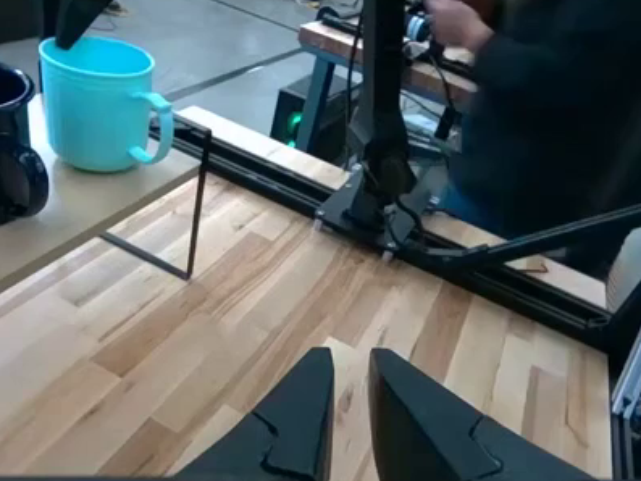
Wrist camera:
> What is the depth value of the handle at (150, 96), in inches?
16.6 inches
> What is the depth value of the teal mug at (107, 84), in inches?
15.9 inches
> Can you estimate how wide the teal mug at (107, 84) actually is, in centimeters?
9.3 centimeters
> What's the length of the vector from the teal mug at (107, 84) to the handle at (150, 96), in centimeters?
3.4 centimeters
